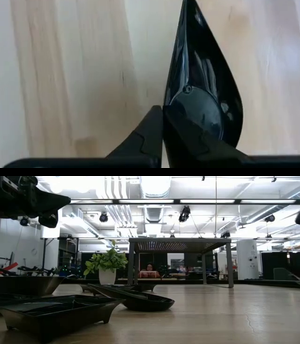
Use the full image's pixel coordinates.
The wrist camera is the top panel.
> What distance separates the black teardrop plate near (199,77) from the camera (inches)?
approx. 4.3 in
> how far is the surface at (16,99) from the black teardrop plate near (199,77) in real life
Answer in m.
approx. 0.108 m
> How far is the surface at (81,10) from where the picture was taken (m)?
approx. 0.129 m
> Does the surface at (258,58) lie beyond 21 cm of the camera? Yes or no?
no
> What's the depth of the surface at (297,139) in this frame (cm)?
approx. 15.1 cm
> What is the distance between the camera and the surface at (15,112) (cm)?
approx. 11.9 cm
